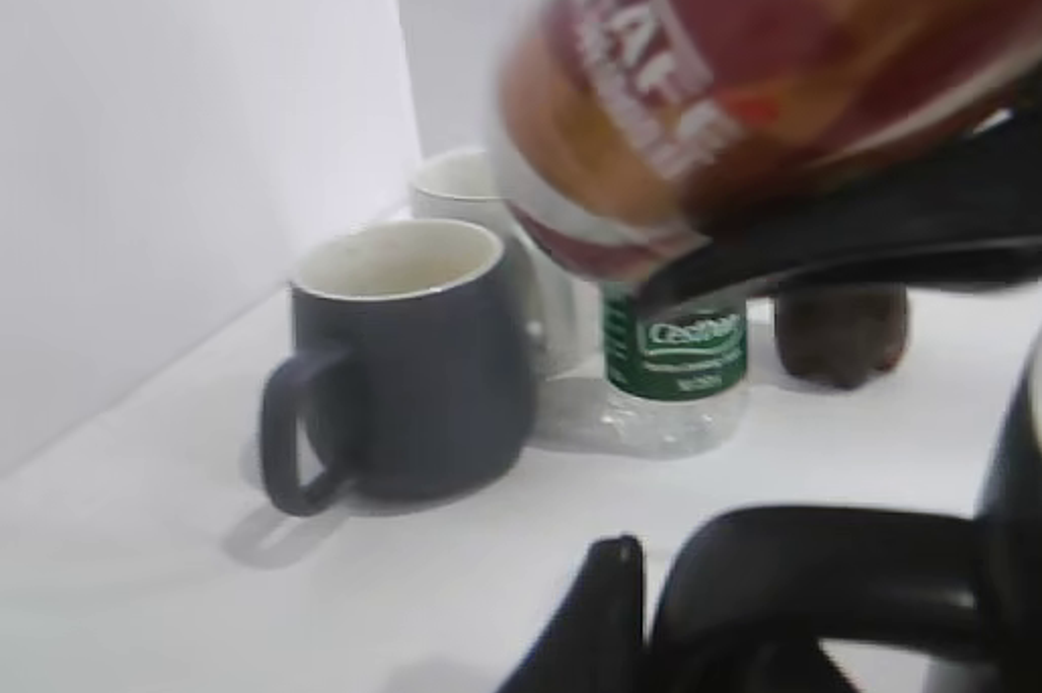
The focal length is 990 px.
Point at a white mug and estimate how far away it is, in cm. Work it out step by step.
Pixel: (453, 185)
Opposite edges: (428, 158), (588, 355)
Size in pixels = √((588 − 428)² + (355 − 158)²) = 254 px
True size ≈ 11.7 cm
Depth = focal length × true size ÷ size in pixels = 990 × 11.7 ÷ 254 = 45.6 cm
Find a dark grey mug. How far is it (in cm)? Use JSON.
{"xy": [408, 379], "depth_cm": 34.8}
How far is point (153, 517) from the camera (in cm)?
37.2
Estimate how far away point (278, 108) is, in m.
0.55
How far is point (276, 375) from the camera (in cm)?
32.8
